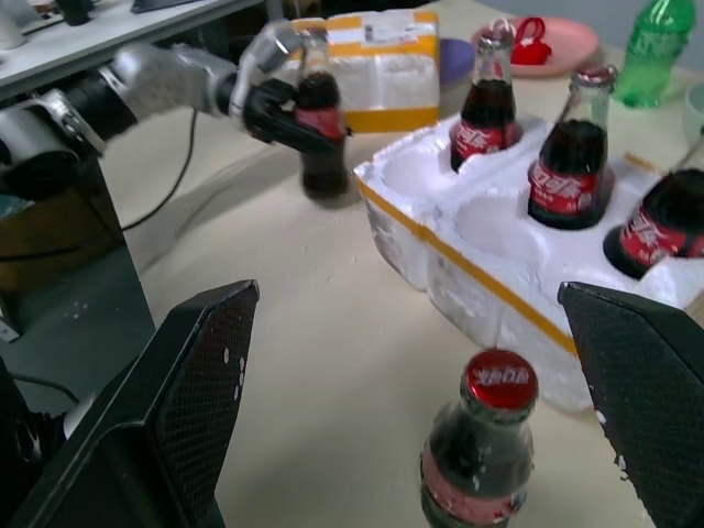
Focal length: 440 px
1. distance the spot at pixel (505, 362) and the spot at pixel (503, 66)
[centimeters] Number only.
28.0
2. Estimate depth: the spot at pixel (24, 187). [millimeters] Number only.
383
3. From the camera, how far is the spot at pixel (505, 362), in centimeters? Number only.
17.0
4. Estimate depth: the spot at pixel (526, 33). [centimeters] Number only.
68.8
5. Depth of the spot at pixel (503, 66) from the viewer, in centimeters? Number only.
35.4
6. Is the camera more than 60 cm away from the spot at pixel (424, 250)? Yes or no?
No.
